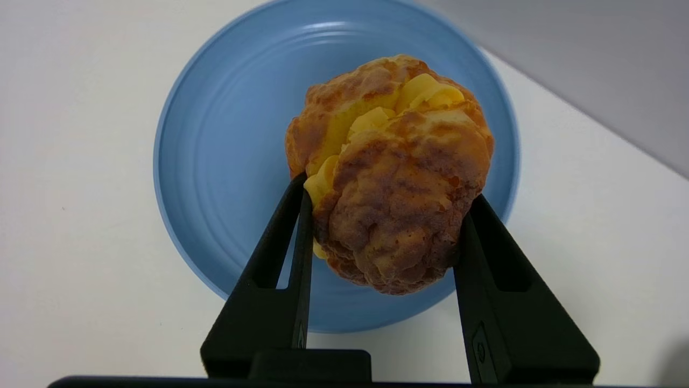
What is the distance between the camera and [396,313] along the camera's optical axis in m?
0.188

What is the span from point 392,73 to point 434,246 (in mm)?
60

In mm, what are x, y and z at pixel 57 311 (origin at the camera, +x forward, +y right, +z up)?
(206, -172, -69)

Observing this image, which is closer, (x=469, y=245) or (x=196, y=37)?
(x=469, y=245)

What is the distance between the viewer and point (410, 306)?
18.9cm

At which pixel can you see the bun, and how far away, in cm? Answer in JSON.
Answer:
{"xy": [390, 172], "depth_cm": 10.0}

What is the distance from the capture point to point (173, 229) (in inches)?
7.69

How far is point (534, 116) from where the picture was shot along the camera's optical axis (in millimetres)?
231

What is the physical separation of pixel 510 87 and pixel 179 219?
22.8 centimetres

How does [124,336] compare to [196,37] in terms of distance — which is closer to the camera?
[124,336]

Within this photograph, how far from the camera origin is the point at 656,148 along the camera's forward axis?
0.728 ft

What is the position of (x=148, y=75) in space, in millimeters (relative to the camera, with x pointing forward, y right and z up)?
(248, -142, 86)

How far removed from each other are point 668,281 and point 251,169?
255 mm

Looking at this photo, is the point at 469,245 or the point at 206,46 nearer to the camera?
the point at 469,245

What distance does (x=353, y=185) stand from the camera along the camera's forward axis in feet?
0.344

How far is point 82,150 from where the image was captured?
0.765 feet

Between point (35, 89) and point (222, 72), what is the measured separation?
0.469 ft

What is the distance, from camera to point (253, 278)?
8.7 cm

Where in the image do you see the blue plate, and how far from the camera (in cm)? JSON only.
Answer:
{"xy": [215, 161], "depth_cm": 21.9}
